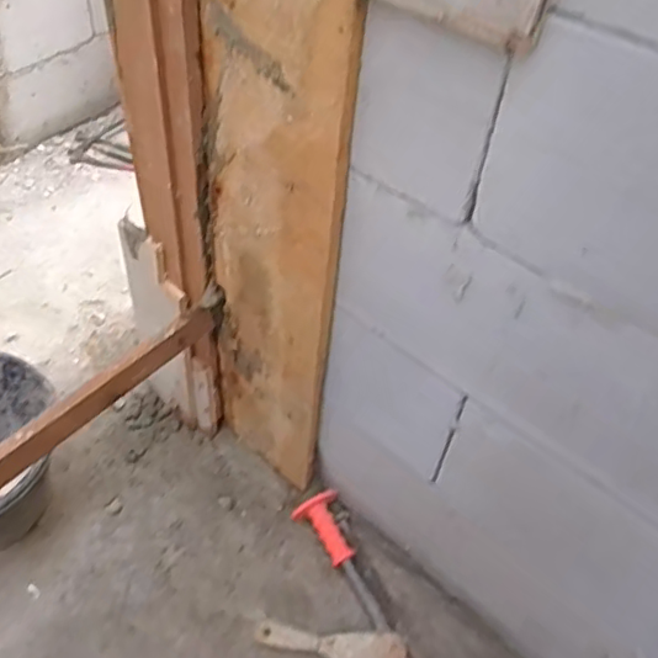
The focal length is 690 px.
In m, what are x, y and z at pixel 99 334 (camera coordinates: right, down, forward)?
(-0.450, 0.009, 1.298)

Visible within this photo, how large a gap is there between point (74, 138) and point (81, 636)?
1170mm

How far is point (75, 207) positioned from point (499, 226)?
1.191m

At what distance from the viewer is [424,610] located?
1071 mm

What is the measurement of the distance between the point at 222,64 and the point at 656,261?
0.413 m

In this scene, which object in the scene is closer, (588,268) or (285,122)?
(588,268)

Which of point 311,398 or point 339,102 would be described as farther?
point 311,398

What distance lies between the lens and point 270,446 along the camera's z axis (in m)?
1.157

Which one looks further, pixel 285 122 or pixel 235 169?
pixel 235 169

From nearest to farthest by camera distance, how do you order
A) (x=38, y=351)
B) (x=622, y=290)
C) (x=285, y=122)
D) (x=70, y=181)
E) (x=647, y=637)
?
(x=622, y=290), (x=285, y=122), (x=647, y=637), (x=38, y=351), (x=70, y=181)

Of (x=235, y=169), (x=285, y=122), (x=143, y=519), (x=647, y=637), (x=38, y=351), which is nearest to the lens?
(x=285, y=122)

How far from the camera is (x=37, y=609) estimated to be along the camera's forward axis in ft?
3.258

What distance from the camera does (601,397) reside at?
622 mm

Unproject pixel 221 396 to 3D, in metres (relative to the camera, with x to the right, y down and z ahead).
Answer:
(-0.171, 0.101, 1.066)

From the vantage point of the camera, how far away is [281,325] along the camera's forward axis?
34.17 inches

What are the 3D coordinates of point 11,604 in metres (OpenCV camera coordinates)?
(-0.464, 0.397, 0.993)

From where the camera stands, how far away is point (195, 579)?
1031mm

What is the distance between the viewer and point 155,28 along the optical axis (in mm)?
644

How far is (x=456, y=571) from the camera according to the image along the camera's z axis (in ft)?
3.253

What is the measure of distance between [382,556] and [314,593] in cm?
11.3

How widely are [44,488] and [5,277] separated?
1.631 ft

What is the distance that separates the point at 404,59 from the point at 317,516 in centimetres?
71.0

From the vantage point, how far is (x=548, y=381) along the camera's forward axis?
25.92 inches
